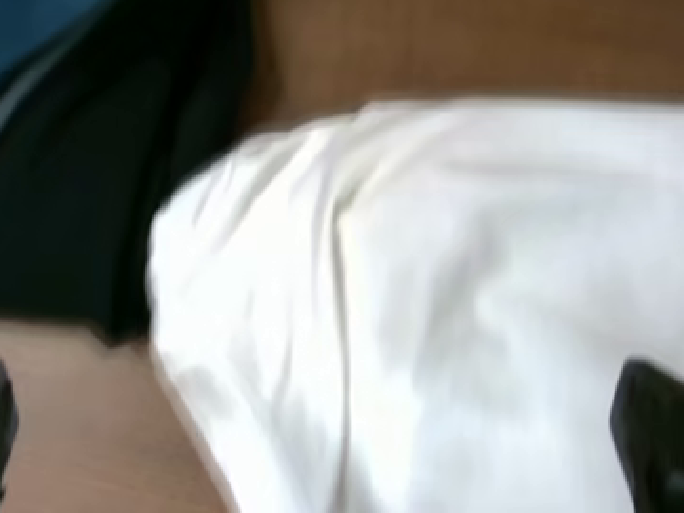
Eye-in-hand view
[INFO] tool tip to the white garment at <425, 258>: 0.140 metres
[INFO] end effector lateral offset to the black garment at <124, 121>: 0.067 metres left
[INFO] the black garment at <124, 121> depth: 0.216 metres
